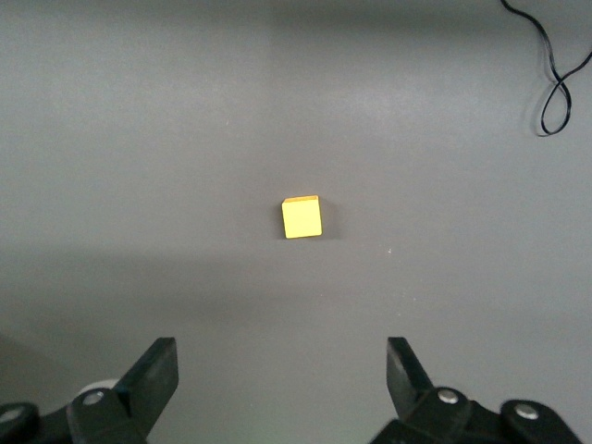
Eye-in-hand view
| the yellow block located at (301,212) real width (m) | 0.050 |
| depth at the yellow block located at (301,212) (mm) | 495 |
